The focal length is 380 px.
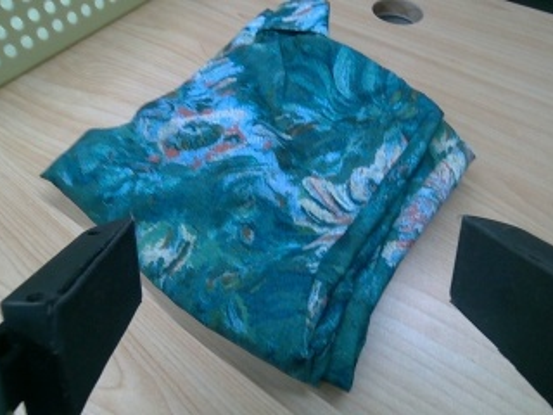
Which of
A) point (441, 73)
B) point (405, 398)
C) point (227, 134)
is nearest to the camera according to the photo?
point (405, 398)

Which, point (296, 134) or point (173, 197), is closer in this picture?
point (173, 197)

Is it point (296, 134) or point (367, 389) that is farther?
point (296, 134)

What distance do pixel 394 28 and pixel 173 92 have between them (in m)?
0.227

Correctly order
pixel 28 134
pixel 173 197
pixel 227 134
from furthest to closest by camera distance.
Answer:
pixel 28 134
pixel 227 134
pixel 173 197

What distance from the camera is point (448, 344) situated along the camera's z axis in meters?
0.196

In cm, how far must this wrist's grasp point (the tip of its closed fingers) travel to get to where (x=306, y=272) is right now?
7.3

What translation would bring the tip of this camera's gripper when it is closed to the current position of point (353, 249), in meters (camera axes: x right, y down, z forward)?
(0.034, 0.014, 0.073)

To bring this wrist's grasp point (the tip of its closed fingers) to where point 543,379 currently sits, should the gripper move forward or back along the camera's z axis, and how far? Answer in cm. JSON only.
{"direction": "back", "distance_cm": 4.3}

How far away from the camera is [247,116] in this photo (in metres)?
0.243

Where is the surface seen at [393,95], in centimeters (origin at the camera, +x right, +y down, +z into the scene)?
(7.3, -7.0, 23.9)

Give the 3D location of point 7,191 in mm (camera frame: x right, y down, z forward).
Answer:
(-176, -11, 237)

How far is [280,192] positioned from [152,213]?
0.073 m

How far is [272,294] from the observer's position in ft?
0.576

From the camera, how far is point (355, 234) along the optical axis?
0.190m

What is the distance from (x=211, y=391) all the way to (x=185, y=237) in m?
0.079

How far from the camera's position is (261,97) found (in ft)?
0.869

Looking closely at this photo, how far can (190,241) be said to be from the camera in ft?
0.678

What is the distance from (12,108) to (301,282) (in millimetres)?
265

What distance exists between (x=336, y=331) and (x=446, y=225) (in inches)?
4.31

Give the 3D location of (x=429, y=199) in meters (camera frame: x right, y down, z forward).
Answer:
(0.084, -0.004, 0.212)

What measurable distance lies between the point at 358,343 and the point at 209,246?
0.298ft

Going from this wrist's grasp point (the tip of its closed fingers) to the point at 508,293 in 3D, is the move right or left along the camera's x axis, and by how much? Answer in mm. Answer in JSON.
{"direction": "right", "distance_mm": 42}

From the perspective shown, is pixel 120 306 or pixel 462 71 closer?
pixel 120 306

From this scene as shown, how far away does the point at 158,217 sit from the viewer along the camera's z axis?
8.22 inches

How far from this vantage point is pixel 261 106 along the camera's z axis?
0.843 feet

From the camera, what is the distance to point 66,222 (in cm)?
22.6
